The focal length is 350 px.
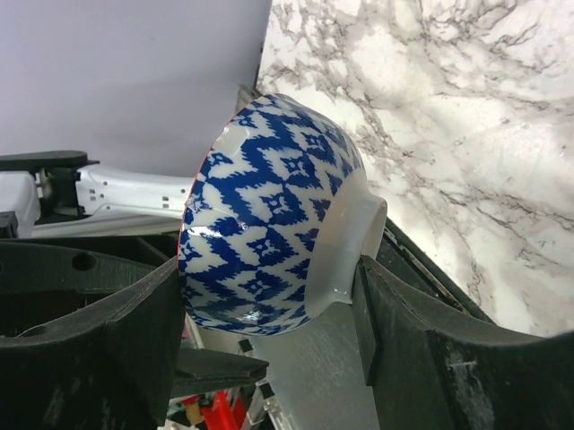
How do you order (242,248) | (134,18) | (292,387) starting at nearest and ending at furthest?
(242,248) < (134,18) < (292,387)

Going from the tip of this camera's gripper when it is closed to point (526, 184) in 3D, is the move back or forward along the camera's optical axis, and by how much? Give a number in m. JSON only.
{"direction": "forward", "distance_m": 0.127}

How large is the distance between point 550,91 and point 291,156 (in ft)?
0.797

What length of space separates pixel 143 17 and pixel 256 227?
573 millimetres

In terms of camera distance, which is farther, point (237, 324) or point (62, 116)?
point (62, 116)

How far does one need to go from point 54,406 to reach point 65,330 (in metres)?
0.016

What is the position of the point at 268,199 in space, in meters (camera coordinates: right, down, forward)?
(-0.007, -0.006, 0.118)

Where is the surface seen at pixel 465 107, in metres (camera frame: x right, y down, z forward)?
(0.157, -0.098, 0.312)

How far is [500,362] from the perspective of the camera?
0.050 meters

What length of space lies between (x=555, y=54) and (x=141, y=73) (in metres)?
0.577

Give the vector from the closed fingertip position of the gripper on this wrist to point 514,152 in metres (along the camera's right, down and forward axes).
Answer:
(0.188, -0.072, 0.133)

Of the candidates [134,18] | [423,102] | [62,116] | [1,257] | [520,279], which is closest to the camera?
[1,257]

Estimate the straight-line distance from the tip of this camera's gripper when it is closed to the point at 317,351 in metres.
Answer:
0.479

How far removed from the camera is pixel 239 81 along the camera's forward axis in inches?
27.11

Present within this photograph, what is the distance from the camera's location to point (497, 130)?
290 mm

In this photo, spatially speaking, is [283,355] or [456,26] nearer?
[456,26]

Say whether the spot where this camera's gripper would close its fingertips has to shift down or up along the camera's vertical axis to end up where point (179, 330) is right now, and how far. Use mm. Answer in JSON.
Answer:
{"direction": "down", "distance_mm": 22}

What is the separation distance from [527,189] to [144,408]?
0.989 feet

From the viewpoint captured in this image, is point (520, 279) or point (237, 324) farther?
point (520, 279)

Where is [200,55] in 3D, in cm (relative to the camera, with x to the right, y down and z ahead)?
(-15.8, -28.8, 61.9)

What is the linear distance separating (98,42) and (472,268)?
60.3 centimetres

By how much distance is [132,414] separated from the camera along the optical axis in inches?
3.61

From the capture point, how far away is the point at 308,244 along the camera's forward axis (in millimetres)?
123

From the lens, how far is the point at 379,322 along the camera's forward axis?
0.382ft

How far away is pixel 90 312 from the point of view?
0.287 ft

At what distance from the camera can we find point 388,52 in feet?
1.233

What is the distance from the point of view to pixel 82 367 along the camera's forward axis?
7.1cm
